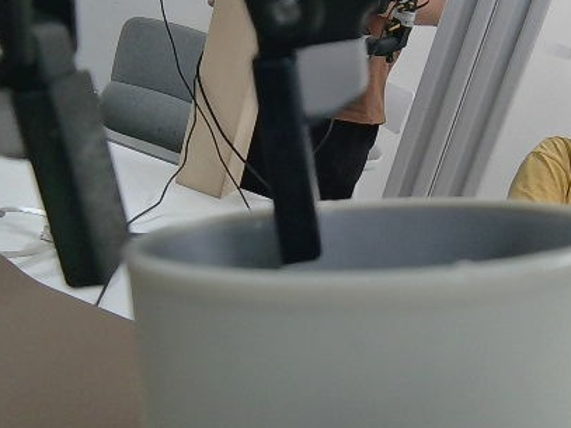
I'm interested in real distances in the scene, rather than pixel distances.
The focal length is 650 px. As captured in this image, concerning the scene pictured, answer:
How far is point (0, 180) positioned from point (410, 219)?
3.105ft

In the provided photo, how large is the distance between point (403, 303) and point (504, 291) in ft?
0.058

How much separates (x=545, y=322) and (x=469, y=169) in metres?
0.329

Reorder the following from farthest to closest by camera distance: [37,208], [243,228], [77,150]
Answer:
[37,208] > [243,228] > [77,150]

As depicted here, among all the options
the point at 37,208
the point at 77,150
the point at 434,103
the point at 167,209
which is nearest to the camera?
the point at 77,150

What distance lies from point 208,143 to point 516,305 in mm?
1083

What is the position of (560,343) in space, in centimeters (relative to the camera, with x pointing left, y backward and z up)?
(-4.7, -11.1, -2.2)

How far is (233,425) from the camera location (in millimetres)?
111

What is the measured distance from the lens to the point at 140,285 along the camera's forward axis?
120 millimetres

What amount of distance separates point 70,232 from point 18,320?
44.9 centimetres

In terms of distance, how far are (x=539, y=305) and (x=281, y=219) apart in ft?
0.198

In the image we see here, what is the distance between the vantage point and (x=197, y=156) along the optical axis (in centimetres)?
117.7

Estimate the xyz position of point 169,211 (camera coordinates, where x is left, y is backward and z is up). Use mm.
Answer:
(190, -1076, 5)

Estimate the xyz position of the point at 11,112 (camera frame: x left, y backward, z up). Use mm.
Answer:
(51, -124, 19)

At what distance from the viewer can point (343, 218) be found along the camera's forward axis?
0.674 feet

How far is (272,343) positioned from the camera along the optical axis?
104mm

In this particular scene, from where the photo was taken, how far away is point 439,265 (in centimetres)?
21.2

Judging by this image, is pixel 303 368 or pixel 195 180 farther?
pixel 195 180

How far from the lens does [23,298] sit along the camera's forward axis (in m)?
0.568

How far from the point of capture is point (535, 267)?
0.106m

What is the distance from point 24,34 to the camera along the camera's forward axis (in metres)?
0.117

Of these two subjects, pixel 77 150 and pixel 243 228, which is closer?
pixel 77 150

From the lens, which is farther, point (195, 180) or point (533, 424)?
point (195, 180)
